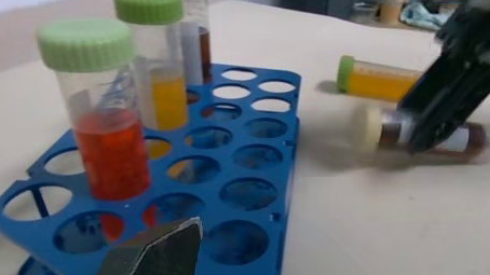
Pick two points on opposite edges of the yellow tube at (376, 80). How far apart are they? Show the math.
Physical size ≈ 3.3 cm
Endpoints: (373, 98), (380, 65)
Size in the image = √((380 − 373)² + (98 − 65)²) = 34 px
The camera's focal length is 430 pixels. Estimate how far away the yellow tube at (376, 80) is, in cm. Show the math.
Depth = focal length × physical size / size in the image = 430 × 3.3 / 34 = 41.7 cm
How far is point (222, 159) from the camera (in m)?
0.232
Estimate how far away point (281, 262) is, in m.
0.228
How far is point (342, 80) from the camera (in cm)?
42.1
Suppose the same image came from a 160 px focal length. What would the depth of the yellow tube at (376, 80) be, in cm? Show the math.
Depth = focal length × physical size / size in the image = 160 × 3.3 / 34 = 15.5 cm
